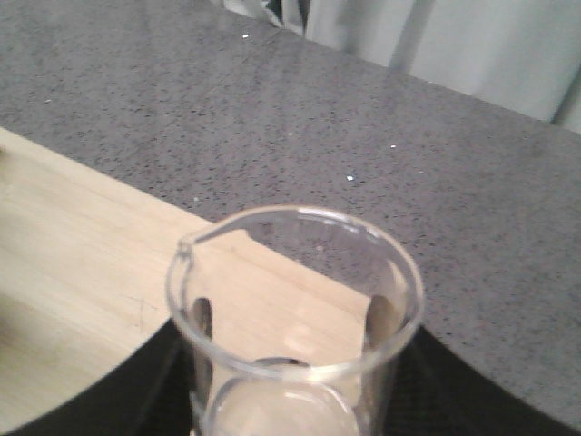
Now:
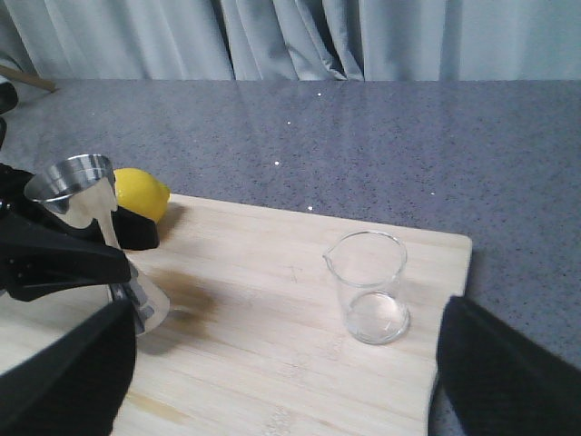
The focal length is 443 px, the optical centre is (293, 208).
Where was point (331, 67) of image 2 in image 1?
[268, 6]
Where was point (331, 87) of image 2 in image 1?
[262, 32]
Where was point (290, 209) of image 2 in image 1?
[165, 195]
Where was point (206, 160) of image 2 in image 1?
[63, 79]
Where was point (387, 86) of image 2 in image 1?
[329, 55]
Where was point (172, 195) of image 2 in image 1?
out of view
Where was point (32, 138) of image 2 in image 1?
out of view
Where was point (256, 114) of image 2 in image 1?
[155, 35]
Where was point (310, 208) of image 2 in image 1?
[195, 199]
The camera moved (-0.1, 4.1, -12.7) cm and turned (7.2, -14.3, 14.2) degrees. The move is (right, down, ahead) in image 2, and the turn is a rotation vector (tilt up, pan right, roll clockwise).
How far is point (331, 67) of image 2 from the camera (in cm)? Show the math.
Same point in image 1: (268, 6)
Lens distortion: small
With the camera's turn undone = (268, 6) rotated by (-7.2, 14.3, -14.2) degrees = (337, 67)
Shift in x = 337 - 331 = 6 px, too small to triangulate
Depth ≈ 67.7 cm
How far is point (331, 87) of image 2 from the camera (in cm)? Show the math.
Same point in image 1: (262, 32)
Lens distortion: small
With the camera's turn undone = (262, 32) rotated by (-7.2, 14.3, -14.2) degrees = (337, 92)
Shift in x = 337 - 331 = 6 px, too small to triangulate
Depth ≈ 67.1 cm
